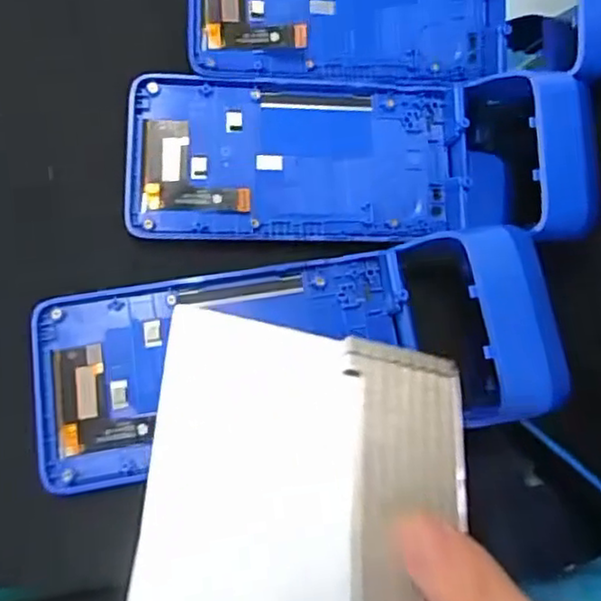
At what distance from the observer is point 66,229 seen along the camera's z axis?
1.202ft

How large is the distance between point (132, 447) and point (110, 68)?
20.6cm

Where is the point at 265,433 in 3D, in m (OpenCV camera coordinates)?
(-0.013, 0.042, 0.238)

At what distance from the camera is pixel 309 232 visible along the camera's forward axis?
0.325 meters

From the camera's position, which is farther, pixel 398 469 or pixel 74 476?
pixel 74 476

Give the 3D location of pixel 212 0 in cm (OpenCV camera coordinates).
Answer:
(-4.5, -15.0, 30.6)

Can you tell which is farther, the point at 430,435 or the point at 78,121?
the point at 78,121

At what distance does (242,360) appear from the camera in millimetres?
243

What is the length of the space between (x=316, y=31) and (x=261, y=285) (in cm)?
13.2

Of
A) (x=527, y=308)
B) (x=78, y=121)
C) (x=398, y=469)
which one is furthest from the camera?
(x=78, y=121)

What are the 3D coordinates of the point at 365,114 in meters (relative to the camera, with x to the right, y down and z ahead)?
(0.033, -0.097, 0.330)

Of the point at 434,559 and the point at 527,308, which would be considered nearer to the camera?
the point at 434,559

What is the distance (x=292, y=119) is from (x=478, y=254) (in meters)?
0.114

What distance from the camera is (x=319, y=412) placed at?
0.819 ft

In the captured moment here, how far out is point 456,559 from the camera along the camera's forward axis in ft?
0.762

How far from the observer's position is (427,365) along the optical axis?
27.2cm

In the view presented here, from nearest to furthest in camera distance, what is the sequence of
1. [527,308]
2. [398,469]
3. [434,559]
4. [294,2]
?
[434,559] < [398,469] < [527,308] < [294,2]

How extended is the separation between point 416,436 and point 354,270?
0.087 meters

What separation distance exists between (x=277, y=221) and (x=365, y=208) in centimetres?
4.4

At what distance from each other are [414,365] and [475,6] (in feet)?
0.662

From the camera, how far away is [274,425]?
0.241 m

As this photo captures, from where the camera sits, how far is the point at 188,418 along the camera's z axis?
229 mm

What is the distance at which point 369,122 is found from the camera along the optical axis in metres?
0.330
